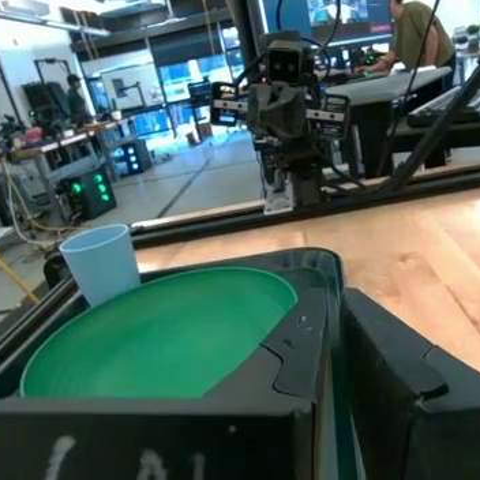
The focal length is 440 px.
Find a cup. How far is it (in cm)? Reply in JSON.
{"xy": [96, 250], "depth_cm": 48.9}
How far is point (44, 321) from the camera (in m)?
0.548
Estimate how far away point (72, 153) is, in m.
4.904
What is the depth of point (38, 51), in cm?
509.3
